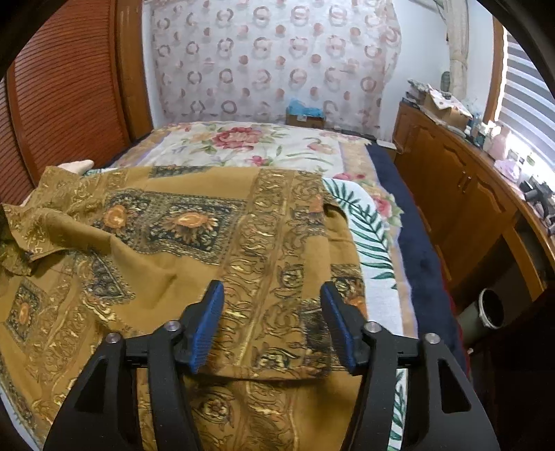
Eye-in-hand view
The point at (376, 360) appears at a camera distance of 56mm.
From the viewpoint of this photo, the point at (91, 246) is 166mm away.
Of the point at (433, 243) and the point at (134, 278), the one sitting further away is the point at (433, 243).
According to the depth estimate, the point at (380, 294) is 160mm from the camera.
